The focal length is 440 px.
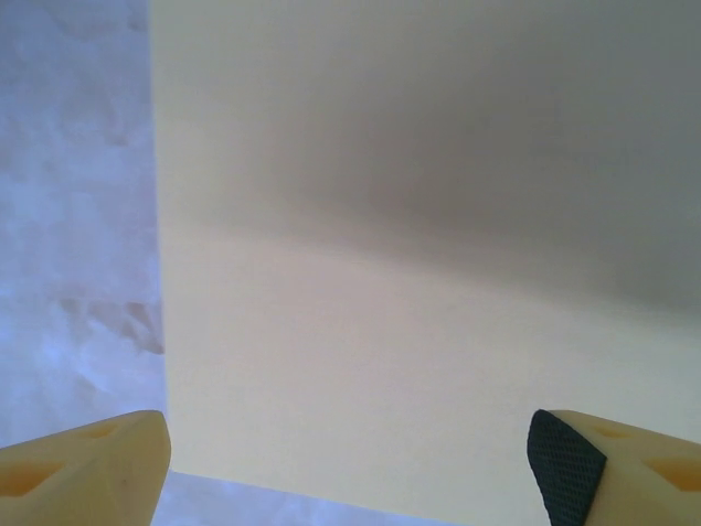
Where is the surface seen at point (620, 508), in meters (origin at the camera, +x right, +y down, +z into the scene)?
(0.041, 0.037, 0.064)

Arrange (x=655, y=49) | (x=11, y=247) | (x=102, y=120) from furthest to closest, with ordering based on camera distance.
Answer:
(x=11, y=247) → (x=102, y=120) → (x=655, y=49)

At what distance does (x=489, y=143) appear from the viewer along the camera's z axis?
13.5cm

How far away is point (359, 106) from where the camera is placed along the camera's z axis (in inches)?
5.70

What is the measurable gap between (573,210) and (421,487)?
10.7 centimetres

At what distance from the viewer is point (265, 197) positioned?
0.158 metres

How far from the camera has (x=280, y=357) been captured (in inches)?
6.42

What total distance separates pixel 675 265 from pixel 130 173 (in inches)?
7.55

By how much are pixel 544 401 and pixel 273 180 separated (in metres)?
0.118

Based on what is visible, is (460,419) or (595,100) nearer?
(595,100)

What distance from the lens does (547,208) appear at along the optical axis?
13.2 centimetres

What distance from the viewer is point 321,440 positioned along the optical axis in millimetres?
162

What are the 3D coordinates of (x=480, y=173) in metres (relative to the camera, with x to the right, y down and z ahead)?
(0.041, -0.028, 0.136)

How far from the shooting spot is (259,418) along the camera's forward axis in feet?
0.553

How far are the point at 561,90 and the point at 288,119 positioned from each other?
0.087m

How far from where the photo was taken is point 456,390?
0.478 feet

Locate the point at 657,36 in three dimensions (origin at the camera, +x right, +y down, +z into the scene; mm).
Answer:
(85, -63, 120)

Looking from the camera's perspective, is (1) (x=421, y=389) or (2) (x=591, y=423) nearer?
(2) (x=591, y=423)

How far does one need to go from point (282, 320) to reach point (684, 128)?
13.9 cm

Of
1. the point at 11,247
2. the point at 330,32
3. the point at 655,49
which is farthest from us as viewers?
the point at 11,247

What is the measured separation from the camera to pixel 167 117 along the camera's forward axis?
0.166 metres

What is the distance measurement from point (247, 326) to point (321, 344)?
0.099 feet
